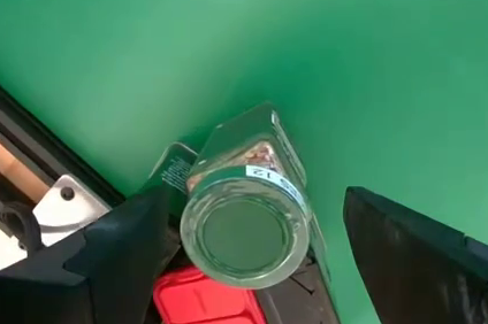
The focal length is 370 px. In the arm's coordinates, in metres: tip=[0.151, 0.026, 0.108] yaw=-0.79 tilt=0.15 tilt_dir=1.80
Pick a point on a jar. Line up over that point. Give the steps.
Jar: at (248, 215)
Spot straight below the gripper: (247, 190)
Error right in the picture ≈ 0.001 m
Error up in the picture ≈ -0.008 m
Picture right, in the arm's axes = (cos(yaw), sin(yaw)) = (cos(-0.79), sin(-0.79)) = (0.704, -0.710)
Picture up, in the arm's axes = (-sin(yaw), cos(yaw)) = (0.710, 0.704)
Move = error right × picture right + error up × picture up = 0.001 × (0.704, -0.710) + (-0.008) × (0.710, 0.704) = (-0.005, -0.006) m
Goal = tip + move = (0.151, 0.026) + (-0.005, -0.006) = (0.146, 0.020) m
Distance to move = √((-0.005)² + (-0.006)²) = 0.008 m
Already lined up (within 0.02 m)? 0.008 < 0.02, so yes
